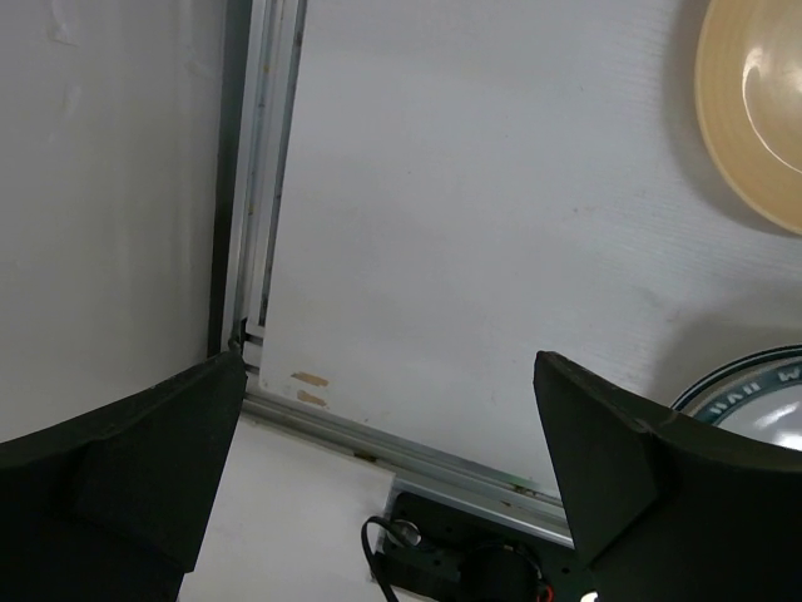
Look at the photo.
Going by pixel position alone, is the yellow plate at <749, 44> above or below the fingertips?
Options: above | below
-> above
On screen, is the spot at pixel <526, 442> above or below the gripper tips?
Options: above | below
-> below
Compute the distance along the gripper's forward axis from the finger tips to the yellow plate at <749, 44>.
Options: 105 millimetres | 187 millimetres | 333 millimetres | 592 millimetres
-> 187 millimetres
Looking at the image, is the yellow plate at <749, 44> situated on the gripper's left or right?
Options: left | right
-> right
